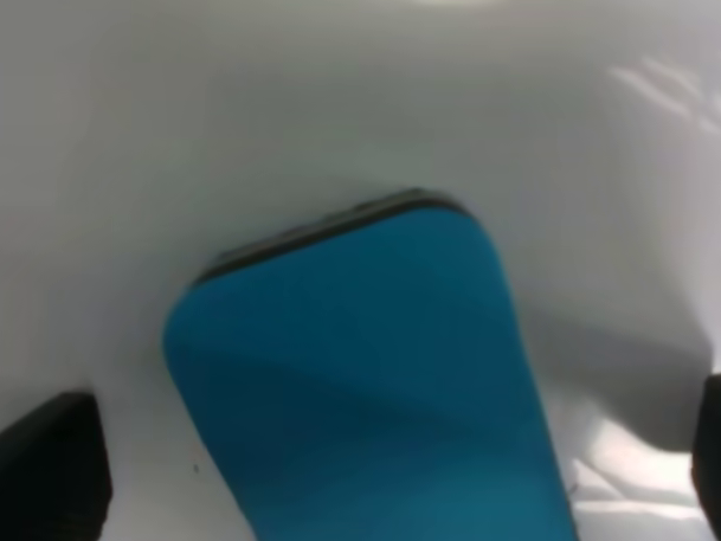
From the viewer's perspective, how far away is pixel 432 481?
0.103m

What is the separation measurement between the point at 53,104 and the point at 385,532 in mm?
75

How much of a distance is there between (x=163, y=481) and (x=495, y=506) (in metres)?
0.051

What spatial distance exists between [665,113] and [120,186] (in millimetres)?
78

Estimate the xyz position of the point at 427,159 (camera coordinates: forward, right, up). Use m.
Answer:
(0.102, 0.010, 0.016)

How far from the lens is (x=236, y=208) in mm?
101

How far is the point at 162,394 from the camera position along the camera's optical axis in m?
0.109

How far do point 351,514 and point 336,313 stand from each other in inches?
1.20

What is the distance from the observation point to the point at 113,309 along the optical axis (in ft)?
0.344

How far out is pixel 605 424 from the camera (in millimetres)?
118

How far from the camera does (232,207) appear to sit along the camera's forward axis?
0.101m

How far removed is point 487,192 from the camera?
0.105 m

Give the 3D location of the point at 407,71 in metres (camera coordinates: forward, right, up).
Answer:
(0.099, 0.006, 0.027)

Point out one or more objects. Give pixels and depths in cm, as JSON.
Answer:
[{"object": "eraser", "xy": [371, 378], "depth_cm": 9.8}]

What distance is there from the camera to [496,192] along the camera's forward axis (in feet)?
0.344
